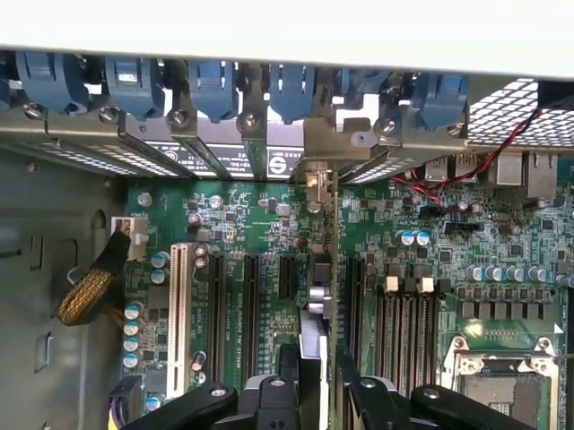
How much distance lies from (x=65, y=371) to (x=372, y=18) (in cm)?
18.6

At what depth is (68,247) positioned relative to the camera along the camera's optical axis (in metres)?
0.162

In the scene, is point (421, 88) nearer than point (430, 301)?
Yes

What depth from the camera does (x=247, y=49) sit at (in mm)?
61

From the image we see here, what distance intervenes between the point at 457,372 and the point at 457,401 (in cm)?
15.2

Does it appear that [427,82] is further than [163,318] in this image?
No

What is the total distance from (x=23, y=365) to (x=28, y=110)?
0.099 m

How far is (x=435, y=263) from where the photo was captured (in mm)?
218

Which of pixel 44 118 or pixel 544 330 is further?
pixel 544 330

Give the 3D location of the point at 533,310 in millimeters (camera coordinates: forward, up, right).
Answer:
(215, -56, 152)

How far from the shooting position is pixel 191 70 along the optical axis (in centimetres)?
8.5

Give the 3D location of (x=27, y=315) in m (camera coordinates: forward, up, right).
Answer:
(0.135, -0.037, -0.100)

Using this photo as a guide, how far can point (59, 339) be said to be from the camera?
6.16 inches

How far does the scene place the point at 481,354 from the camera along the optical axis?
216 mm

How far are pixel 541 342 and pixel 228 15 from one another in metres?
0.260

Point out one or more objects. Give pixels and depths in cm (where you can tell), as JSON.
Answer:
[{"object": "braided yellow-black cable", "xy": [89, 287]}, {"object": "blue retention clips", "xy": [292, 89], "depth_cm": 8.8}, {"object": "gpu", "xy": [316, 337], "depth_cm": 12.6}, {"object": "CPU socket", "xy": [501, 381], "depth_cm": 21.7}]

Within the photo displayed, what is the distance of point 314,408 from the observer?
11.3 cm

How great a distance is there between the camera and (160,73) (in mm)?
92
